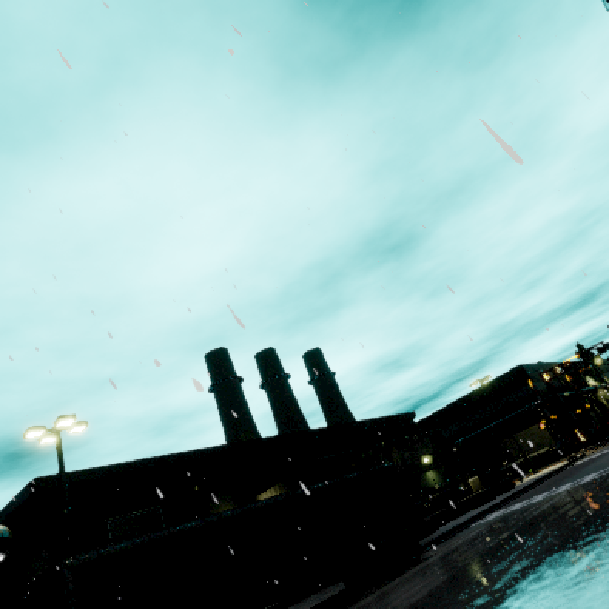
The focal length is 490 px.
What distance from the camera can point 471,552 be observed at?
18.1 meters

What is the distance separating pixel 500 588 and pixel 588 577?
253 cm

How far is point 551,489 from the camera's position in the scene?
1151 inches

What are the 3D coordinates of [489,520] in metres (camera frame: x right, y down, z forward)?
(9.54, 10.96, 27.28)

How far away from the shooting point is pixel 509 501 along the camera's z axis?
110ft

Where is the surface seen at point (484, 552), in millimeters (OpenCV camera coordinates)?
(5660, 7691, 16706)

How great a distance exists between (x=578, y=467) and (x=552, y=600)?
108ft

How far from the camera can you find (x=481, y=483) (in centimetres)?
4089

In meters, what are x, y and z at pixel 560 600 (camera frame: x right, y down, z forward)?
(3.92, 4.48, 8.25)

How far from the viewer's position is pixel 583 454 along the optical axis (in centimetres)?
4830

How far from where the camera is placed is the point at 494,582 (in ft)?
38.5

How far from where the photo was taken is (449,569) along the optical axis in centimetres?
1649

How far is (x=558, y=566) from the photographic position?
34.4 ft

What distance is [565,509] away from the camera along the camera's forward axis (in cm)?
1838
